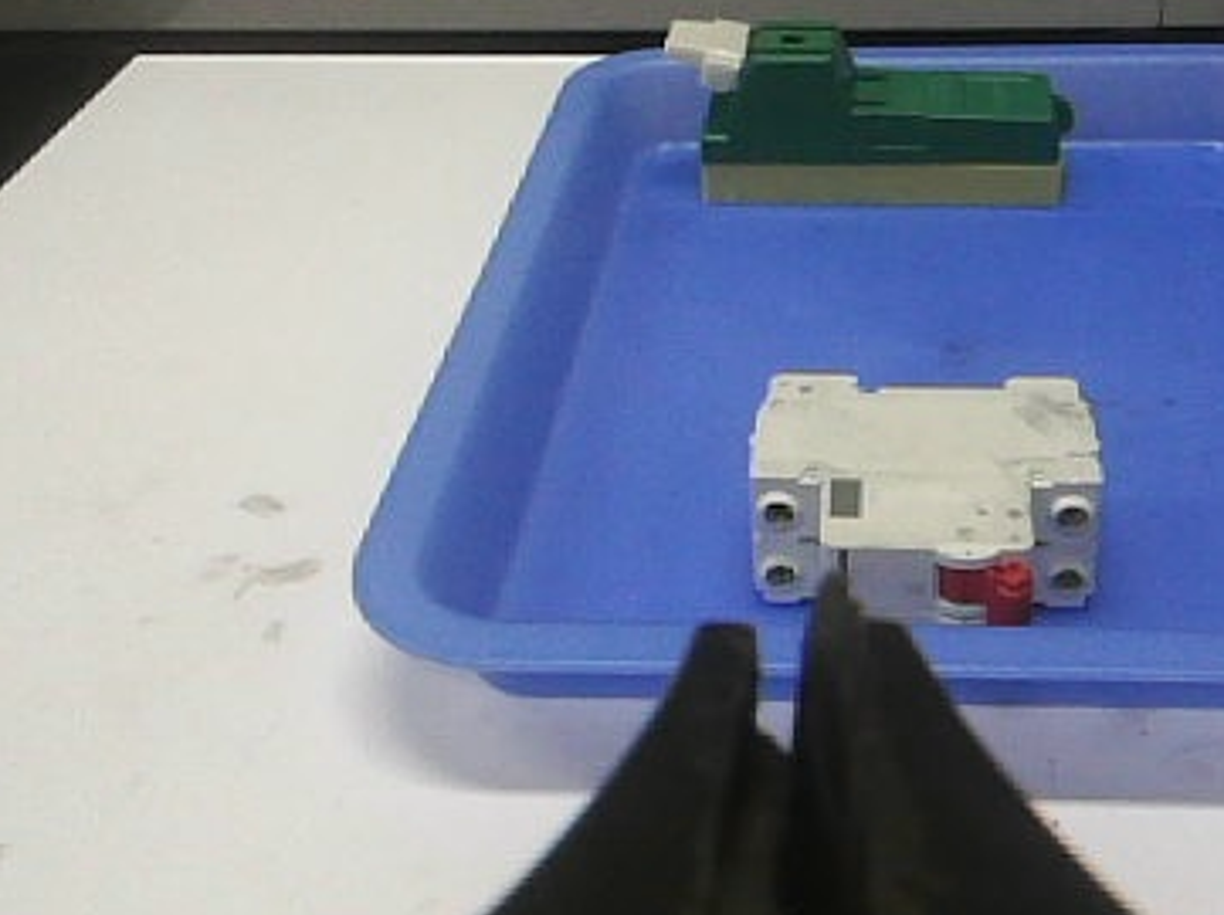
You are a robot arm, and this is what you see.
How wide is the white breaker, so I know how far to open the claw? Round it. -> ~3 in
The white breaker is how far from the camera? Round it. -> ~14 in
